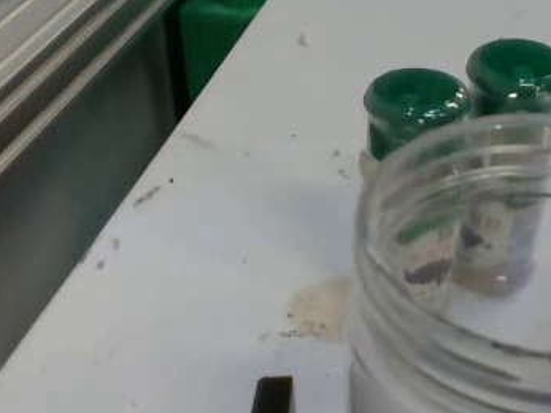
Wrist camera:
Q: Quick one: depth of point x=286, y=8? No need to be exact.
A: Approximately 645 mm
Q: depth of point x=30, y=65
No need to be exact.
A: Approximately 628 mm
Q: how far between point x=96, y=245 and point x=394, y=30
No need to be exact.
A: Approximately 265 mm
